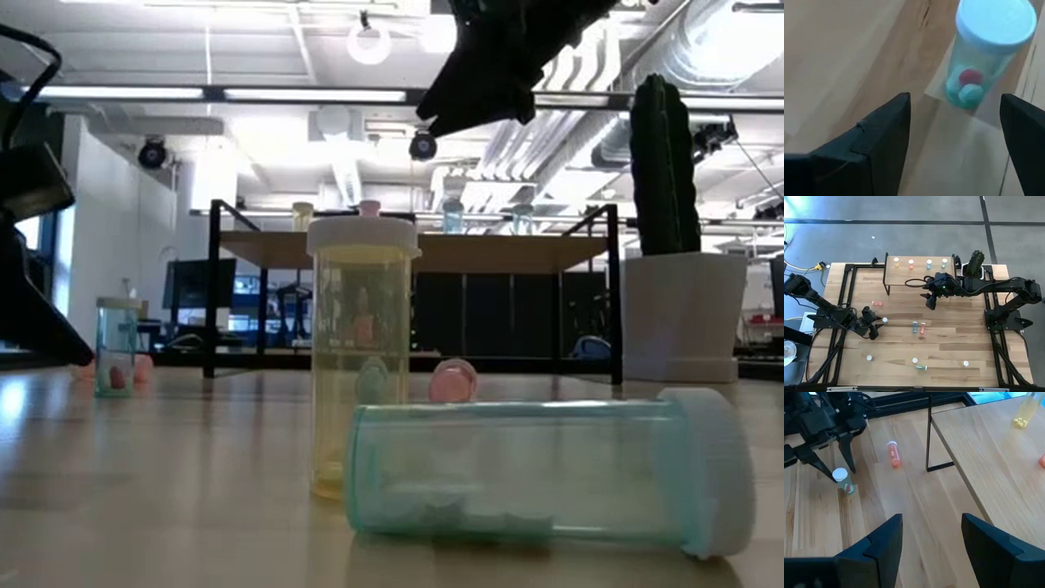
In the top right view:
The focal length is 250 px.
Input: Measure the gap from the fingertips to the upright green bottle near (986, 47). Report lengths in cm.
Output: 3.8
